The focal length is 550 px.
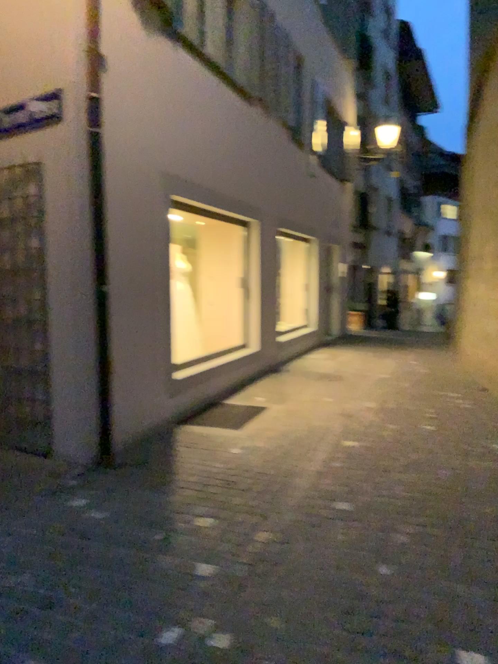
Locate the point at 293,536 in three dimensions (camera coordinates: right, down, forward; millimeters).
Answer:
(231, 1087, 2838)

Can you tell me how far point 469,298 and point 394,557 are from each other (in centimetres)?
156

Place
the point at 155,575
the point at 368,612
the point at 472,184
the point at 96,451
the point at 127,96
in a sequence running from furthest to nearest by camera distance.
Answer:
the point at 127,96
the point at 96,451
the point at 155,575
the point at 368,612
the point at 472,184

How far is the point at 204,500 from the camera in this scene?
329 cm

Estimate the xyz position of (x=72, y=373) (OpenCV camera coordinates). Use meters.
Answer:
(-1.21, 0.34, 3.84)

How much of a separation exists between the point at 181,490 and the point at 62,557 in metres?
0.97

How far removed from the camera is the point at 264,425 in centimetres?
493

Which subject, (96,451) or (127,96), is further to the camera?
(127,96)

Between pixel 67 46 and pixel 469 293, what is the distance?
3250 mm

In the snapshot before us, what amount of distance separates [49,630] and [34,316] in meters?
2.41

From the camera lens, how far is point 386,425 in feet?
15.5

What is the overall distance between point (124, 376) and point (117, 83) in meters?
2.26

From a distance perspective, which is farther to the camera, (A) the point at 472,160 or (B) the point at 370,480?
(B) the point at 370,480

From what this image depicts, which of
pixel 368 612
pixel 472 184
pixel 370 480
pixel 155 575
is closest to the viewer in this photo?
pixel 472 184

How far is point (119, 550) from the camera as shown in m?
2.67

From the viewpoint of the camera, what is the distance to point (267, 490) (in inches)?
136

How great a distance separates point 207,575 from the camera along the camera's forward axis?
2490 millimetres

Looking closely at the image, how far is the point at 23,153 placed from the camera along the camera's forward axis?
393 cm

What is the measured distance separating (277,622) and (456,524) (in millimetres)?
1244

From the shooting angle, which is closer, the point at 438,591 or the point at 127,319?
the point at 438,591

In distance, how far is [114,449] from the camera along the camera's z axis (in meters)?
4.23

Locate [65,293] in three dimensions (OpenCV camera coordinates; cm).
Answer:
(-125, -22, 379)

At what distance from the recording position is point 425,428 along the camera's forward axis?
15.0ft
